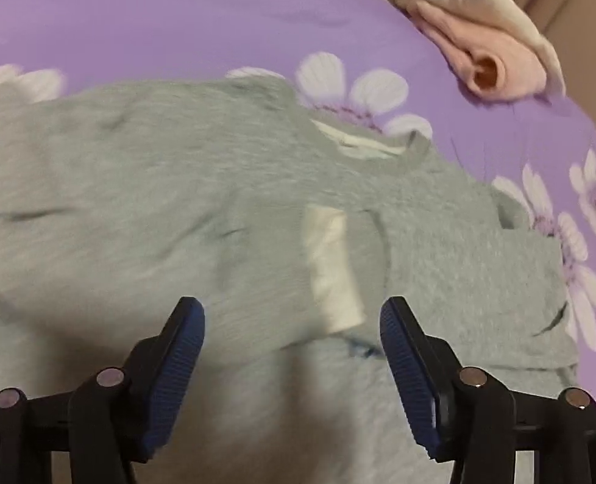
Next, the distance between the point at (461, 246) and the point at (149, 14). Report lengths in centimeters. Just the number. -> 36.0
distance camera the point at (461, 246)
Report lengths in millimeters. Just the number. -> 296
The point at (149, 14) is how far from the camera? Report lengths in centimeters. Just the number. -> 29.5
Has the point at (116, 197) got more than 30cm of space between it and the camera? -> nope
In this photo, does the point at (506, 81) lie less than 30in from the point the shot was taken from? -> yep
